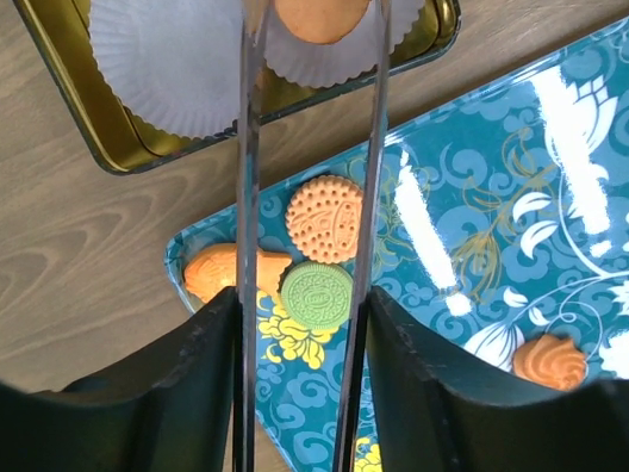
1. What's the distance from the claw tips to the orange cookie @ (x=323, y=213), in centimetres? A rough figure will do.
About 11 cm.
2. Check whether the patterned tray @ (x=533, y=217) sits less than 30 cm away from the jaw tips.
Yes.
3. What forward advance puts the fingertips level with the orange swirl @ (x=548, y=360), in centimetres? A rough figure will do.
About 4 cm.
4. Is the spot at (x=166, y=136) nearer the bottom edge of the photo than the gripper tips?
No.
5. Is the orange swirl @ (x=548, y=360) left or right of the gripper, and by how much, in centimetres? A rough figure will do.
Right 14 cm.
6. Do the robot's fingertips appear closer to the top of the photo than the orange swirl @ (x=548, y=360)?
Yes.
